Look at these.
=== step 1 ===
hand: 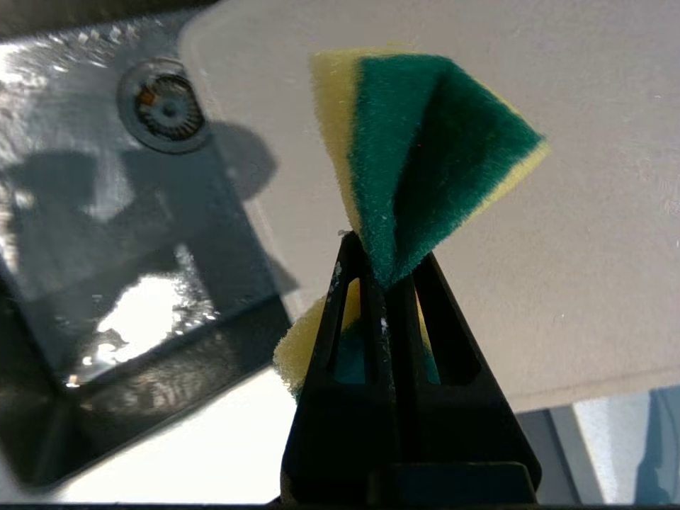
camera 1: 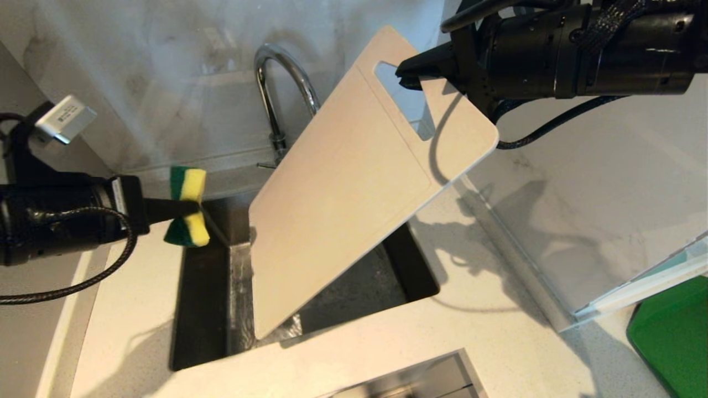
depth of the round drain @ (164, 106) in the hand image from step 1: 585 mm
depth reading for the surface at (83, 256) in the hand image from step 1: 520 mm
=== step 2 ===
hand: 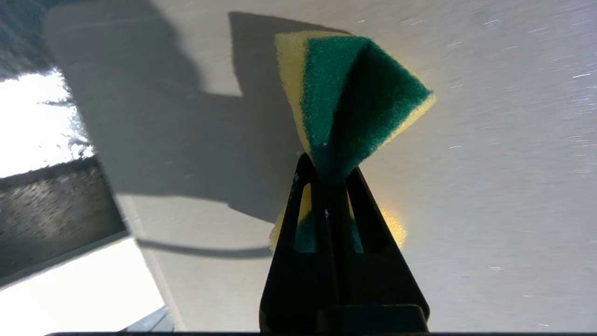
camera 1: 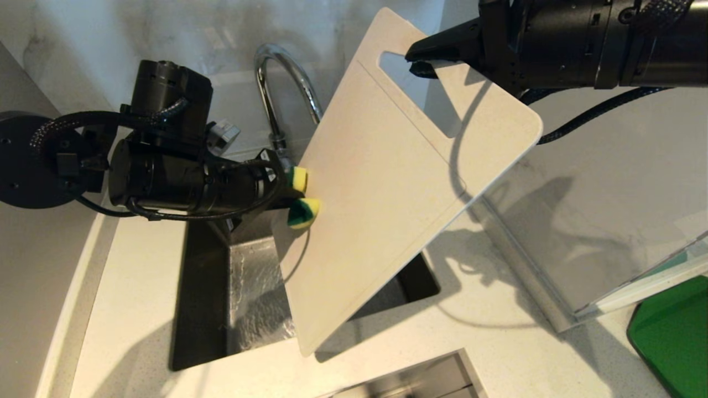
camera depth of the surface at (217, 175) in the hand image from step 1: 605 mm
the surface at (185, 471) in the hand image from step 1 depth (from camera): 346 mm
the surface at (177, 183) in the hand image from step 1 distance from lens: 580 mm
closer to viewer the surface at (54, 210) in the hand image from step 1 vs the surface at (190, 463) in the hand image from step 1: The surface at (190, 463) in the hand image from step 1
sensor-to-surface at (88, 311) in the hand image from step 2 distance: 281 mm
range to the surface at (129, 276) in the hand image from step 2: 300 mm
